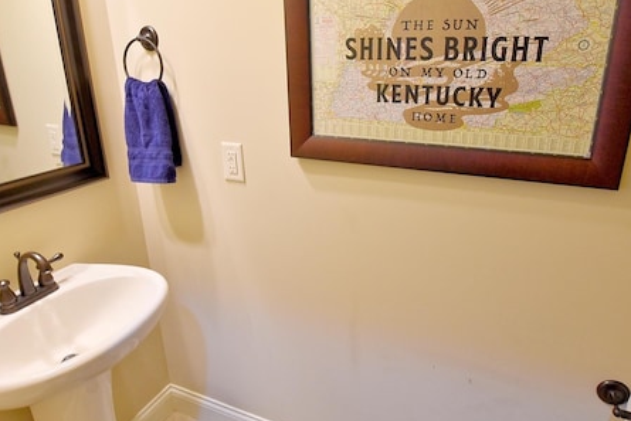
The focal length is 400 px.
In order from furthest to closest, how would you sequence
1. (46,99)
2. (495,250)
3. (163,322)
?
(163,322) > (46,99) > (495,250)

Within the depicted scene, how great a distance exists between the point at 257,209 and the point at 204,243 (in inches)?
11.2

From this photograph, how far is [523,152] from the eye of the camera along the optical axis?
2.92ft

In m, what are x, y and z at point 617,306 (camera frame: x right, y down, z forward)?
(0.72, 0.23, 0.94)

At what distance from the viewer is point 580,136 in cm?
83

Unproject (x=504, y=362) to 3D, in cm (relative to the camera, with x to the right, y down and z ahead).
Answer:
(52, 41, 111)

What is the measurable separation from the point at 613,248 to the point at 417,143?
505 millimetres

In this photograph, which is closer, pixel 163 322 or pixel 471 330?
pixel 471 330

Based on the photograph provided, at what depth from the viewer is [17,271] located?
121 centimetres

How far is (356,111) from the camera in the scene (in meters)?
1.04

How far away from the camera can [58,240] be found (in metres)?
1.33

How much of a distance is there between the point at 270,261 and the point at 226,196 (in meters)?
0.26

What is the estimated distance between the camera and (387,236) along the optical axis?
1.14 m

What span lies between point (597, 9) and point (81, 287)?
1.49m

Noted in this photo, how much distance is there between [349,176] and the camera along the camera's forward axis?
1134 millimetres

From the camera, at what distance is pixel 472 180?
0.98 meters

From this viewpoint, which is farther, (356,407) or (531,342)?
(356,407)

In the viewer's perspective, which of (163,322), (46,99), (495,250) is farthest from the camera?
(163,322)

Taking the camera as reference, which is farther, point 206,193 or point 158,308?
point 206,193

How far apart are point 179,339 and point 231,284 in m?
0.45

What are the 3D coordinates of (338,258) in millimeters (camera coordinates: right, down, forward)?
(72, 143, 1240)

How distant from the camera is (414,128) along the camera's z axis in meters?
0.99

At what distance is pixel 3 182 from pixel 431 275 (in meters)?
1.21
